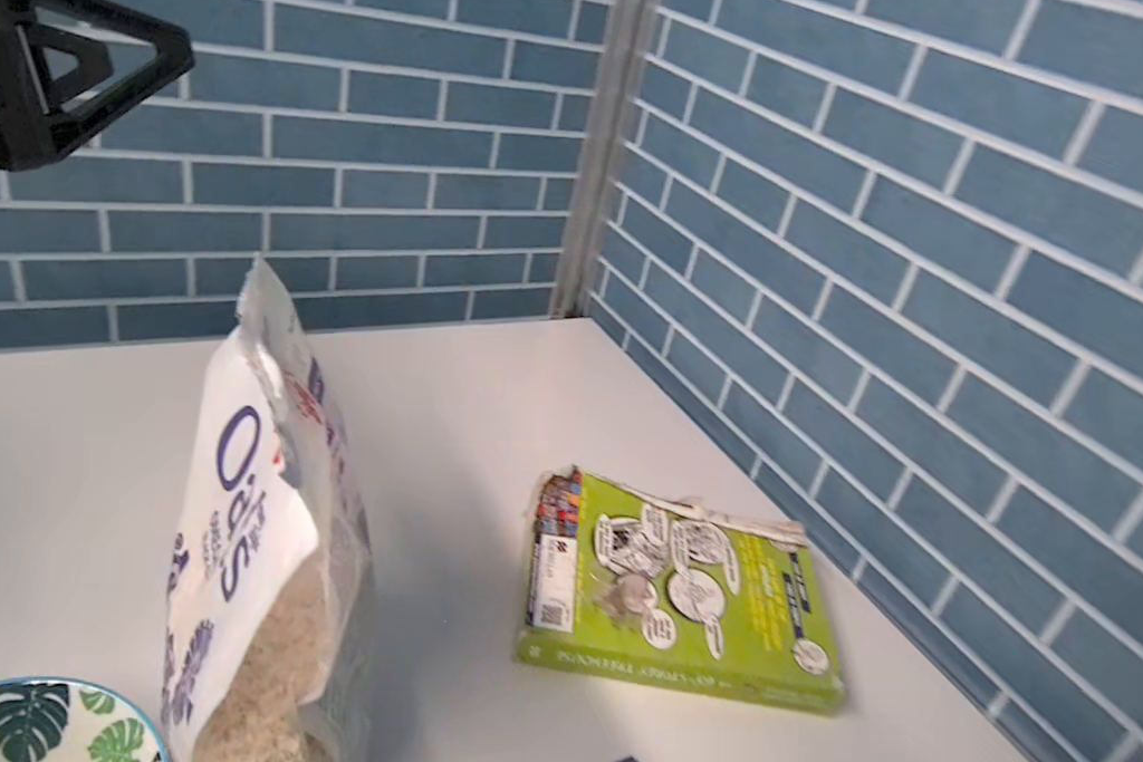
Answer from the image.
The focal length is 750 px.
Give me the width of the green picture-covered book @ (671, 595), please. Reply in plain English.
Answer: The green picture-covered book @ (671, 595) is approximately 5.0 inches in width.
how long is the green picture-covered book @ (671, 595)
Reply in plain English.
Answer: The object referred to as the green picture-covered book @ (671, 595) is roughly 8.0 inches long.
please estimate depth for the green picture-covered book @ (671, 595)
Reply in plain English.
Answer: Looking through the camera, the green picture-covered book @ (671, 595) is about 19.0 inches away.
